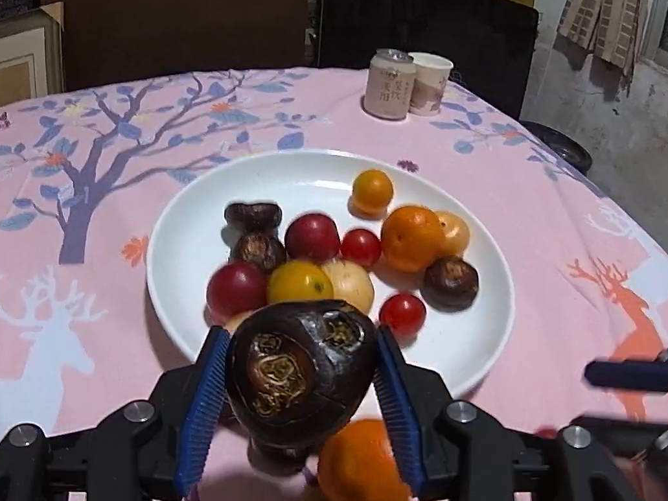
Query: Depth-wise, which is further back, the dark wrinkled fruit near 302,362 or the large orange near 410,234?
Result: The large orange
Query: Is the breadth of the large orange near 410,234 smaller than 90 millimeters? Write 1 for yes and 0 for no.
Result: 1
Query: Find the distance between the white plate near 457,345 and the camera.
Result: 242 millimeters
